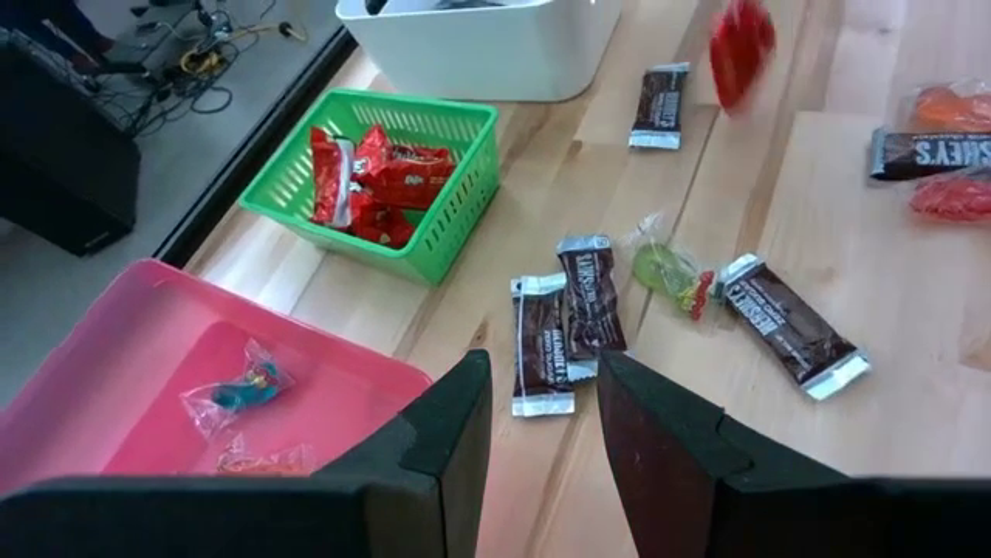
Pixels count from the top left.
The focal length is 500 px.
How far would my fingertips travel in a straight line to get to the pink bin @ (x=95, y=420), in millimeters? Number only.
349
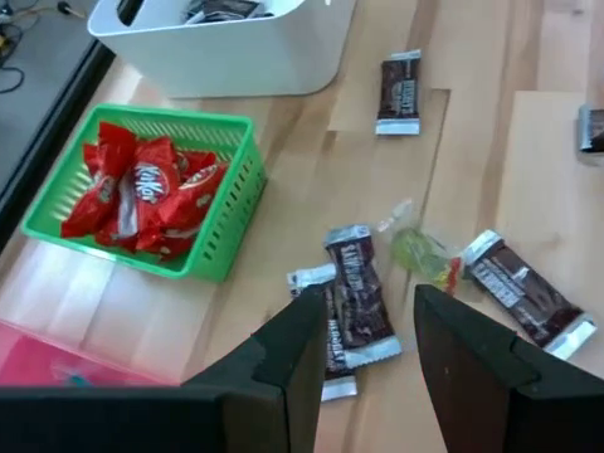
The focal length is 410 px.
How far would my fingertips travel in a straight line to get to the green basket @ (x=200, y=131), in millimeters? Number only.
226
